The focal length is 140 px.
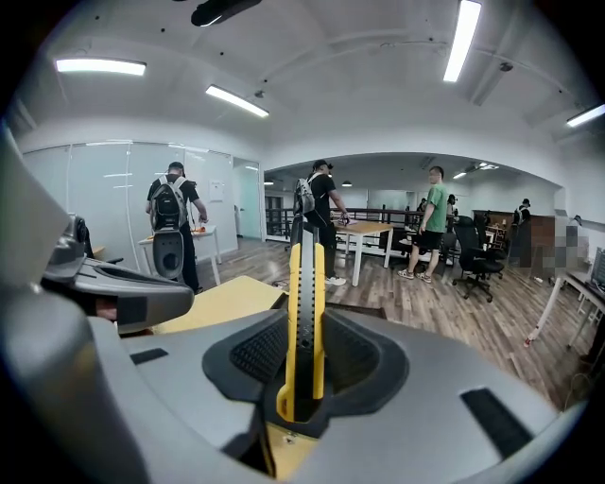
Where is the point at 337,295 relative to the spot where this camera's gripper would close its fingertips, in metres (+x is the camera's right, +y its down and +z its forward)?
(0.402, 0.613, 1.572)

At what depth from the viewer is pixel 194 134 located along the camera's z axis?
88.71 inches

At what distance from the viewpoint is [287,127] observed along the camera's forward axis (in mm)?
3491

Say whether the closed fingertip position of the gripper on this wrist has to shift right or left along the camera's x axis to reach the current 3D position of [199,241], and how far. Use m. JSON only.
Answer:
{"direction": "left", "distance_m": 2.341}

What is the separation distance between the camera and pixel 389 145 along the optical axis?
2.465 m

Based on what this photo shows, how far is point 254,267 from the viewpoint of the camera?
2.600 m

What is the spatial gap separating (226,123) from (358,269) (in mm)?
4456

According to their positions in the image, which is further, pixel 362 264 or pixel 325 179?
pixel 362 264

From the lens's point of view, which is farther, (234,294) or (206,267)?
(206,267)

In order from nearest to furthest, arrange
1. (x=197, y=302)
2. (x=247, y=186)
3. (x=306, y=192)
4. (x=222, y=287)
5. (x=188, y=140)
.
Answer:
(x=197, y=302) < (x=222, y=287) < (x=306, y=192) < (x=188, y=140) < (x=247, y=186)

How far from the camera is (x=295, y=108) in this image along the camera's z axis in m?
3.028

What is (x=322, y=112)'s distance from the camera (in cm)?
294.3

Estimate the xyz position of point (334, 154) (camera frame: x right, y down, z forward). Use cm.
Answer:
(68.2, -209.0, 311.1)

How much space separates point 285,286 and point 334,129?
12.012 feet

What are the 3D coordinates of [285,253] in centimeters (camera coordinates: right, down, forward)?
(-47.4, 29.9, 338.7)

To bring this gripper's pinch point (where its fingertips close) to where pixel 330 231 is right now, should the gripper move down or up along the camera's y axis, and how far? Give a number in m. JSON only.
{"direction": "up", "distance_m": 0.180}

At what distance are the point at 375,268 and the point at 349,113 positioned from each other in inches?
139.73

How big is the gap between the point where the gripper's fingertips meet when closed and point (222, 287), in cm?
49.6

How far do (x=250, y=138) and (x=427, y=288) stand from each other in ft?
17.325

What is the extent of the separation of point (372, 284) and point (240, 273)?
2135 millimetres

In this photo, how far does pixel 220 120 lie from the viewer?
263.8cm

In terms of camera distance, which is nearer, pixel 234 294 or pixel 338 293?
pixel 234 294

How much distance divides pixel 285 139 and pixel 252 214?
8.323 feet

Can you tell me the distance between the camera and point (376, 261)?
2.707 m

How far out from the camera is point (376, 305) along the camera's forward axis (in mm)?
1432

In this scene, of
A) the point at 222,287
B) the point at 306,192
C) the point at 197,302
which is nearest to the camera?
the point at 197,302

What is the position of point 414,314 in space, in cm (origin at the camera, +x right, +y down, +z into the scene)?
(116.0, 78.0, 121.6)
